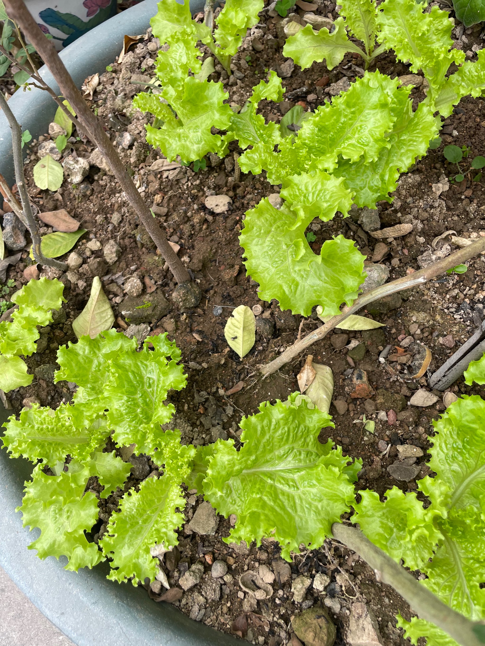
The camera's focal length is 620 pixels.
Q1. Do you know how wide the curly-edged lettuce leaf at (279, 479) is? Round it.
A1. 9 cm

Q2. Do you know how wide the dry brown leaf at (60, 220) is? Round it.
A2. 2 cm

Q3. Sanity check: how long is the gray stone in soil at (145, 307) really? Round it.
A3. 4 cm

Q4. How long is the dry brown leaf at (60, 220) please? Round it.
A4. 3 cm

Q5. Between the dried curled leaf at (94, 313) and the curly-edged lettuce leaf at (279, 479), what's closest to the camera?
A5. the curly-edged lettuce leaf

